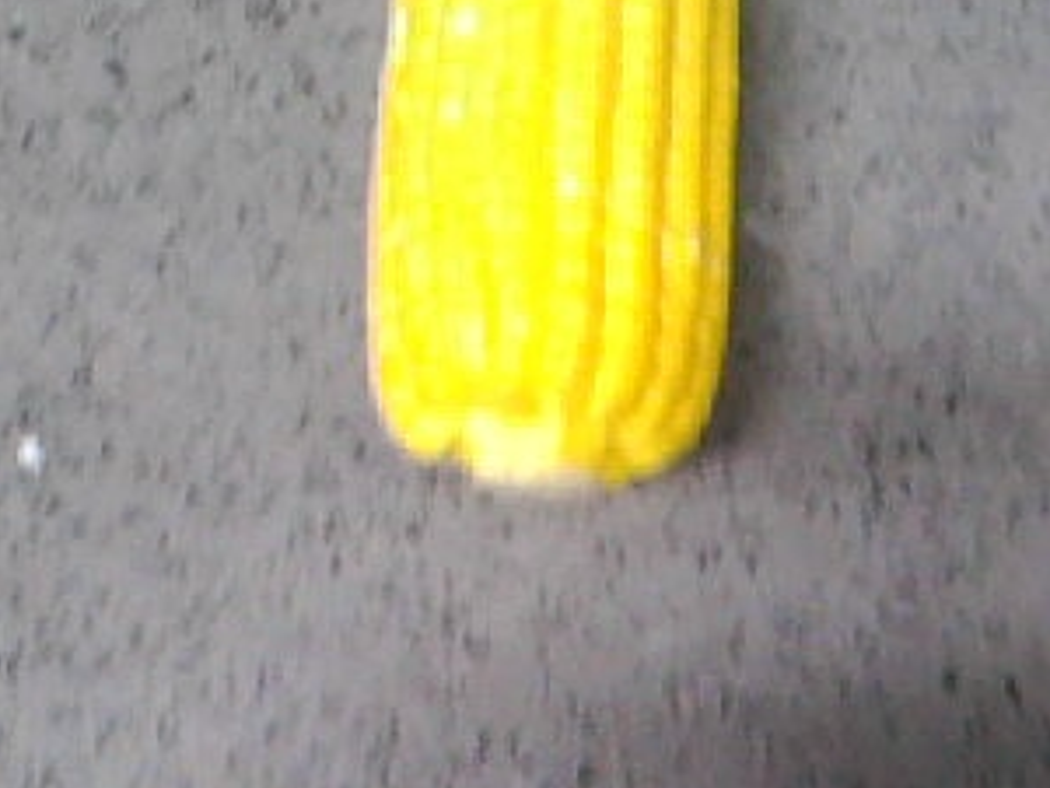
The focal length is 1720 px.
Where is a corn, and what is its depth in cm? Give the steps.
Position in the image: (554, 187)
Endpoints: (383, 84), (736, 96)
Size in pixels = sqrt((736 - 383)**2 + (96 - 84)**2) = 353 px
Actual size ~ 5.0 cm
Depth = focal length * actual size / size in pixels = 1720 * 5.0 / 353 = 24.4 cm
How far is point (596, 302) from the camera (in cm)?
22.8
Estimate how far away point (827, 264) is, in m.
0.271
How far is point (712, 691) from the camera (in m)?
0.257
